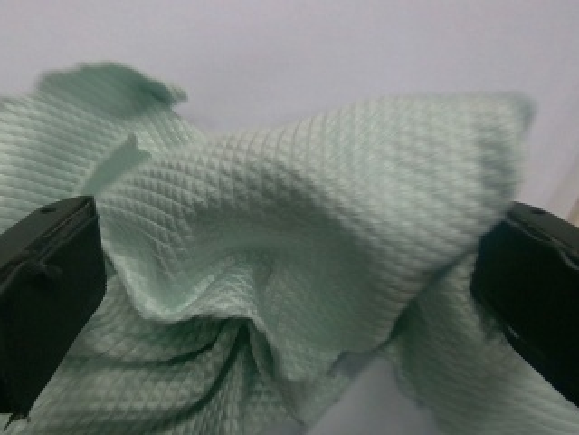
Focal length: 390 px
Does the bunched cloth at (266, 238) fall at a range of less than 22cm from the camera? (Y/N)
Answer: Y
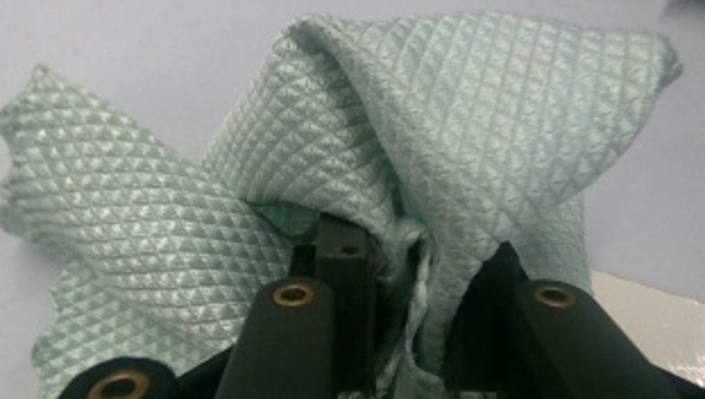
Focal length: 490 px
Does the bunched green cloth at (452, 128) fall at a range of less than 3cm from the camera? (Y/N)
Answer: N
